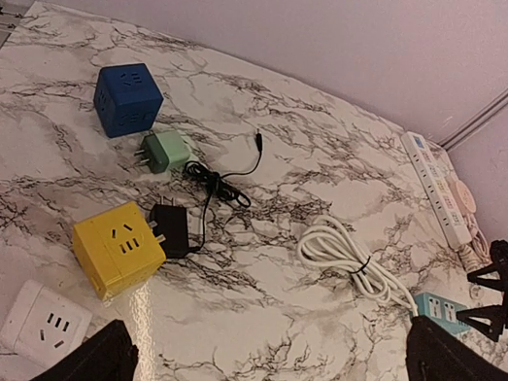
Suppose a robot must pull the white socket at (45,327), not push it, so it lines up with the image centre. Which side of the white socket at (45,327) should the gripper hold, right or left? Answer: right
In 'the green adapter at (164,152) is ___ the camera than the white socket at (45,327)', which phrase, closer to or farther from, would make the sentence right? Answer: farther from
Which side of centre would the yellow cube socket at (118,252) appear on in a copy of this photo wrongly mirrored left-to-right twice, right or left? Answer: left
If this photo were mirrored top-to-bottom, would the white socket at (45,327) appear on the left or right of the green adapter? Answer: left
